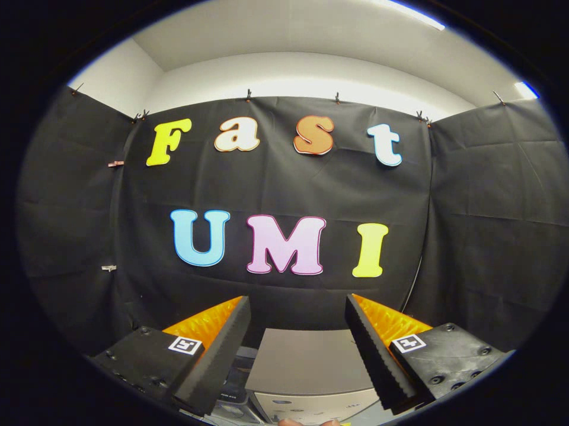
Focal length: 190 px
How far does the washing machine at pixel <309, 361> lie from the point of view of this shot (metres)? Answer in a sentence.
The washing machine at pixel <309, 361> appears at a camera distance of 0.346 m.
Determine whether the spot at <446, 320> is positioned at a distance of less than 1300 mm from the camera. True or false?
true
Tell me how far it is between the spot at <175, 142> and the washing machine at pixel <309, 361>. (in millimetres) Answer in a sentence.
The vector from the spot at <175, 142> to the washing machine at pixel <309, 361> has a length of 1244 mm.
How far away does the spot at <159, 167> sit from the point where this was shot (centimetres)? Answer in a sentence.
Relative to the camera, the spot at <159, 167> sits at a depth of 90.6 cm.
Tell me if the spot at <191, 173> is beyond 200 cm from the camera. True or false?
false
